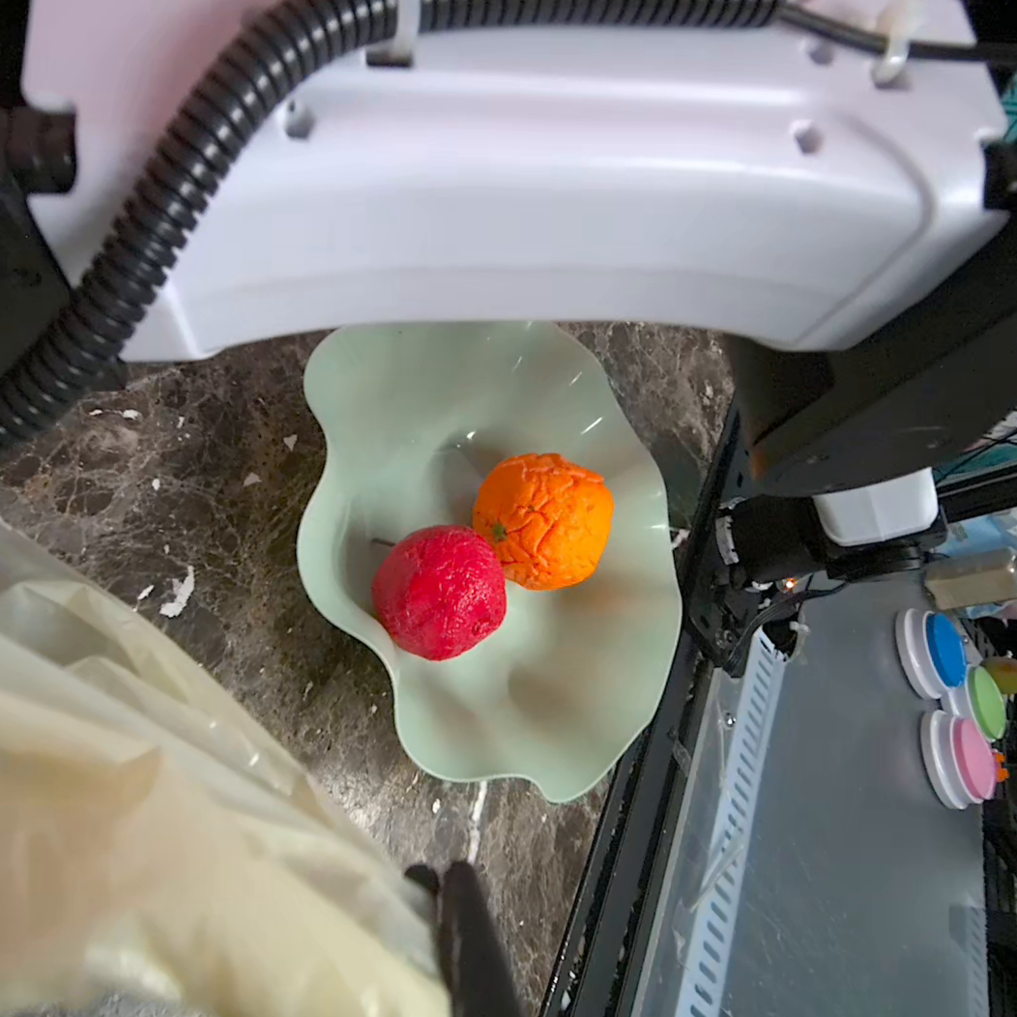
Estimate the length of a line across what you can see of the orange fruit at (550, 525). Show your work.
Physical size ≈ 6.7 cm
Edge pixels: (479, 490), (604, 552)
Size in the image = √((604 − 479)² + (552 − 490)²) = 140 px
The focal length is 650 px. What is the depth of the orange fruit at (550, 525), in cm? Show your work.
Depth = focal length × physical size ÷ size in the image = 650 × 6.7 ÷ 140 = 31.1 cm
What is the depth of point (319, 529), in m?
0.241
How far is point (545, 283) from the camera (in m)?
0.117
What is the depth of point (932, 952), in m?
0.543
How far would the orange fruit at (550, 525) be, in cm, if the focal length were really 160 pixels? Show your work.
Depth = focal length × physical size ÷ size in the image = 160 × 6.7 ÷ 140 = 7.7 cm
